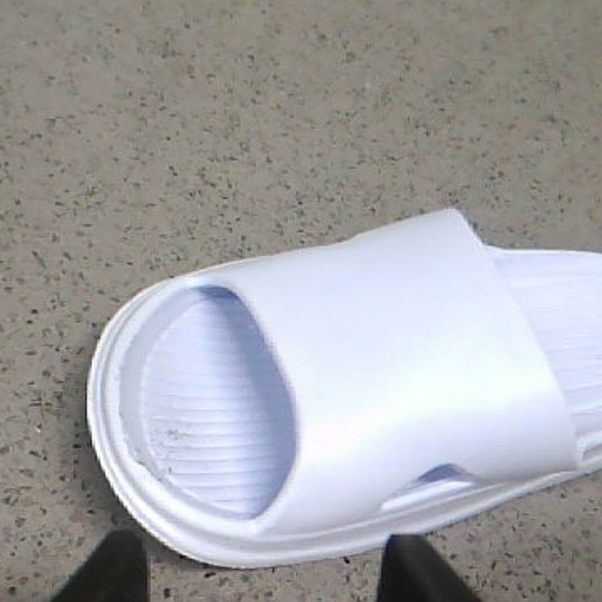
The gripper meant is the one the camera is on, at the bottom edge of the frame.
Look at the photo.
How far is the slipper seen at (315, 402) displaced sideways from the gripper fingers?
right 1.4 centimeters

From the camera, how far is the slipper seen at (315, 402)?
21.5 centimeters

